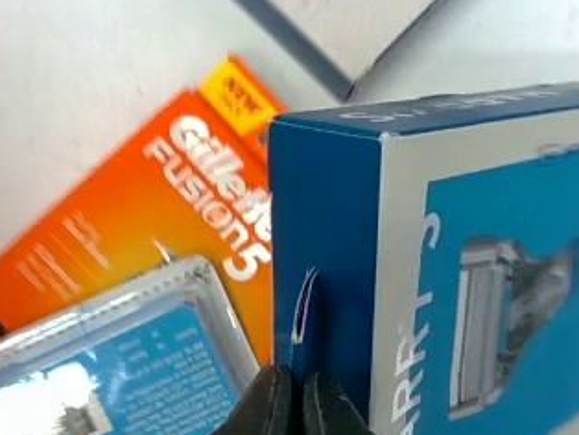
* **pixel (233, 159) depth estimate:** 28.3 centimeters
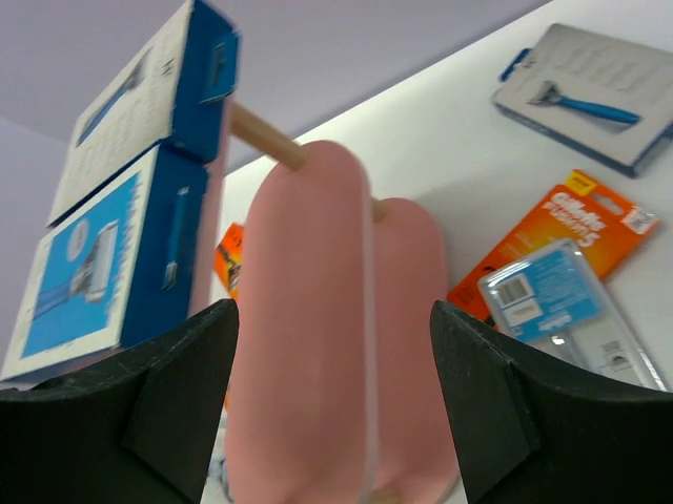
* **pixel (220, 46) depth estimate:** 25.4 centimeters
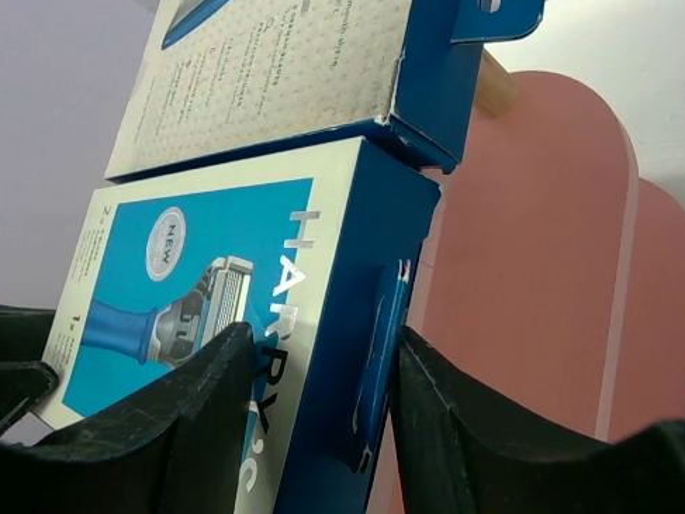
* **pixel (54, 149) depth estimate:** 72.5 centimeters
